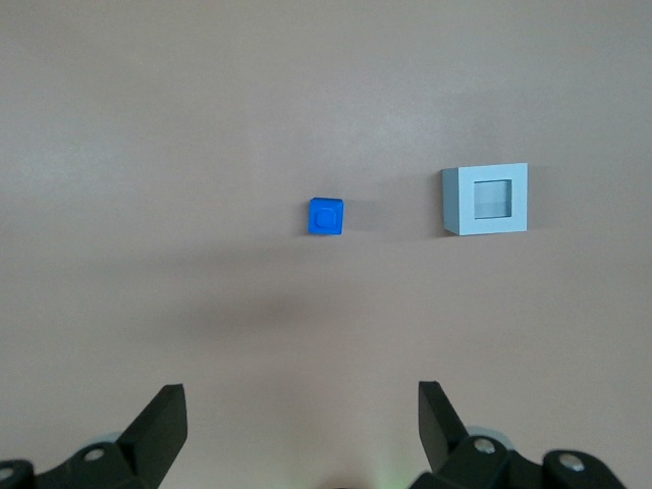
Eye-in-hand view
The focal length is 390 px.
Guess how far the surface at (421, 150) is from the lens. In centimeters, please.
58.7cm
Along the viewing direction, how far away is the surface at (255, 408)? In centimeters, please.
65.4cm
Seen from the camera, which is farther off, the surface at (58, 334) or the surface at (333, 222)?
the surface at (58, 334)
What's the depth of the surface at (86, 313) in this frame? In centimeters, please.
63.1cm
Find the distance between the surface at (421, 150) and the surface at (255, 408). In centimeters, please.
49.5cm
